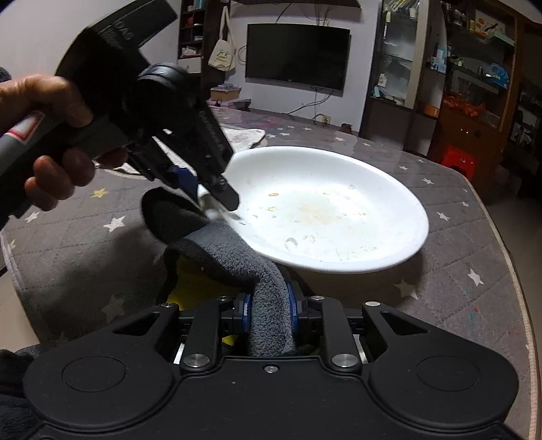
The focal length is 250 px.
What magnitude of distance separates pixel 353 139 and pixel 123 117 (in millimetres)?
572

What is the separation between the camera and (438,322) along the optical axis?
0.570ft

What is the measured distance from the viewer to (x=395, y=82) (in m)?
1.553

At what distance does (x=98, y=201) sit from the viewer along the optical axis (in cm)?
27.7

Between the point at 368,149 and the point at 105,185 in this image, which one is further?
the point at 368,149

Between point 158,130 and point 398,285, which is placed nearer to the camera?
point 158,130

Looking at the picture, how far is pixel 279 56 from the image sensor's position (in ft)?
6.885

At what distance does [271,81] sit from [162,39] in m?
1.275

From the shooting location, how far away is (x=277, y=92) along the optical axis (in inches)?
93.27

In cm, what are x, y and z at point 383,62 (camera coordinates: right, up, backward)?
(91.1, 131.5, -159.6)

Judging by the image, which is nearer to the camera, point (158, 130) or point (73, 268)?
point (158, 130)

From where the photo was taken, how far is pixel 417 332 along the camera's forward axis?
0.212 ft

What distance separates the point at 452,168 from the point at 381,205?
6.459ft

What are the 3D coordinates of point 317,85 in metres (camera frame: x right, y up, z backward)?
(0.447, 1.322, -2.129)

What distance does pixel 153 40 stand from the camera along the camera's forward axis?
1.843 metres

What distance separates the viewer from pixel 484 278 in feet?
0.717

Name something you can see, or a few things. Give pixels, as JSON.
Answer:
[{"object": "grey fleece cloth", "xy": [217, 250]}]

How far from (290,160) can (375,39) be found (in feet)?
6.052
